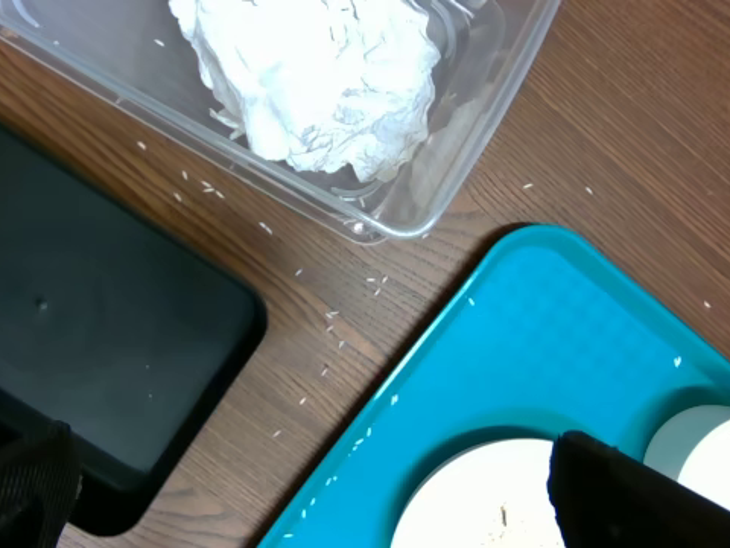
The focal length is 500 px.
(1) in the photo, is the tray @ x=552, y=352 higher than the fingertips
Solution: yes
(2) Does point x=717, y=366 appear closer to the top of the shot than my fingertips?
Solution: yes
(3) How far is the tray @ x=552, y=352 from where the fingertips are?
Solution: around 0.318 meters
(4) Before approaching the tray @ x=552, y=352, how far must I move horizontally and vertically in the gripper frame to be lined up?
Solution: 0.173 meters right, then 0.137 meters down
